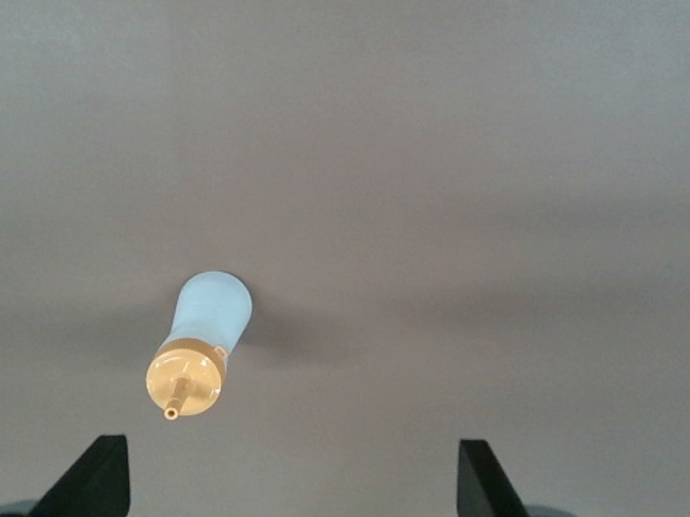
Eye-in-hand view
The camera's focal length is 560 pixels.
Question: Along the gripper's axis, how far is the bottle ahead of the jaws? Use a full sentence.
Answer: Projected onto the approach axis, the distance from the fingertips to the bottle comes to 222 millimetres.

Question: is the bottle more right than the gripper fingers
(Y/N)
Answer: N

